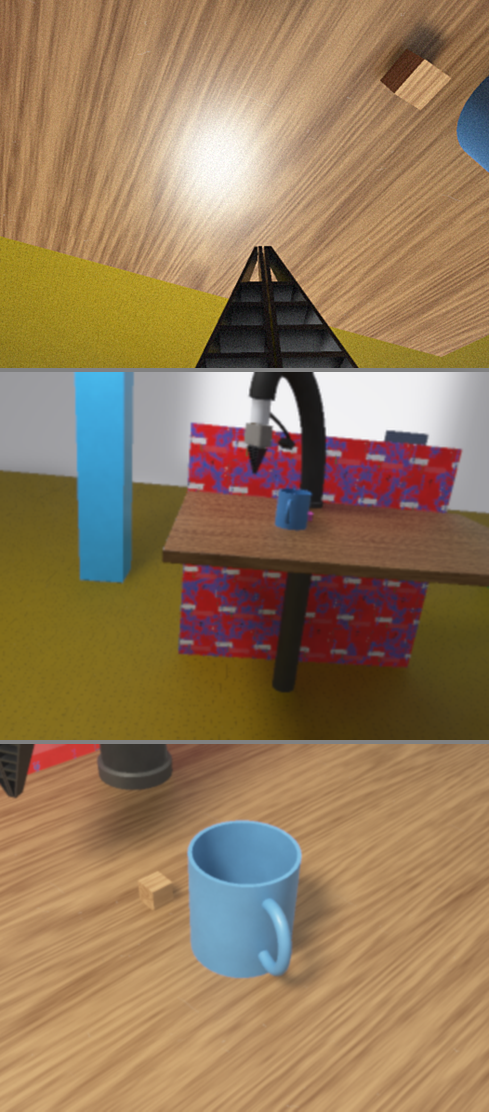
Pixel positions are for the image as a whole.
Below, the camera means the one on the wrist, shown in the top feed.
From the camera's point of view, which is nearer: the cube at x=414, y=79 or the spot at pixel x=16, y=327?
The nearer one is the cube at x=414, y=79.
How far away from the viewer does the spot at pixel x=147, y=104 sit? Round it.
Looks like 20 centimeters.
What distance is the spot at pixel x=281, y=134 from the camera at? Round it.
Somewhere near 22 centimeters.
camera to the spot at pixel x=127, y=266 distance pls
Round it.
31 centimeters.
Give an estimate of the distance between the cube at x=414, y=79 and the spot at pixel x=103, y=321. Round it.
That's roughly 213 centimeters.
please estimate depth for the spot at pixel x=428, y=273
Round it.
The spot at pixel x=428, y=273 sits about 33 centimeters away.
